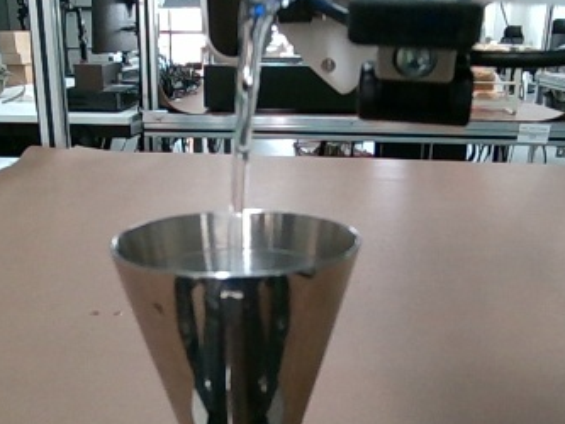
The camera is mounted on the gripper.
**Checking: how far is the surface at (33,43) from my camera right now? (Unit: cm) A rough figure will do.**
112cm.

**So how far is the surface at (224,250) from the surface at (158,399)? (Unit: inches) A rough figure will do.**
Somewhere around 11in.

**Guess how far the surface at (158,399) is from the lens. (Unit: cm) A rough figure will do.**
Somewhere near 39cm.

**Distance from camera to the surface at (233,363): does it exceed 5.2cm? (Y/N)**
Y

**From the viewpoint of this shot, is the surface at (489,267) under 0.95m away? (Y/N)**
Y

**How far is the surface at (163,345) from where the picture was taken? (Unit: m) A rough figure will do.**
I'd say 0.11m.

